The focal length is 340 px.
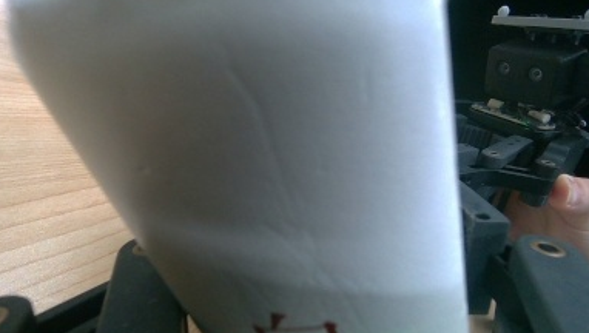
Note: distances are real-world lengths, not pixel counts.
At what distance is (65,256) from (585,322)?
0.180 metres

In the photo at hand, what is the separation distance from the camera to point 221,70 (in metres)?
0.042

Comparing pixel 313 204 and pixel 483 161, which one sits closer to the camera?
pixel 313 204

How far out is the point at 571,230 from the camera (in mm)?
191

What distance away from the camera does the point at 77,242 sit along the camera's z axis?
0.157m

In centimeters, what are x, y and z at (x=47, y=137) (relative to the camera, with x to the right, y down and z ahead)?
(-13.7, -1.6, 18.2)

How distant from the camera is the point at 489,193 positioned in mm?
170

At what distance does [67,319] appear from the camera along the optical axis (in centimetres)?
5.9

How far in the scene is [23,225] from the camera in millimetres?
148

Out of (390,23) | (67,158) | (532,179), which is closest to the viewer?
(390,23)

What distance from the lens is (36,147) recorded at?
175 millimetres

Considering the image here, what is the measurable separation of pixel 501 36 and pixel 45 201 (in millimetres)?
271

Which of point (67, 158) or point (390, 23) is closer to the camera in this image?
point (390, 23)

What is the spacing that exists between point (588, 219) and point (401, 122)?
200mm

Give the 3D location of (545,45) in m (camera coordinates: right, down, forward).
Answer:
(0.136, -0.066, 0.183)

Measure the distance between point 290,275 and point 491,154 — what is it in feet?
0.476

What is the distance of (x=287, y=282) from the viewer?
0.053m

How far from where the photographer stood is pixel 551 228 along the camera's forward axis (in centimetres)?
20.1

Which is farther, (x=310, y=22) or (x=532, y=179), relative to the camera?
(x=532, y=179)

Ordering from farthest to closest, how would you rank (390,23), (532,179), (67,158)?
(67,158) > (532,179) > (390,23)

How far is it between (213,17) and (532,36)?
0.700ft

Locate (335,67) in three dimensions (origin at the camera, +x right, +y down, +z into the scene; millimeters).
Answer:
(5, -12, 41)

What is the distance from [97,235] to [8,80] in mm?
111
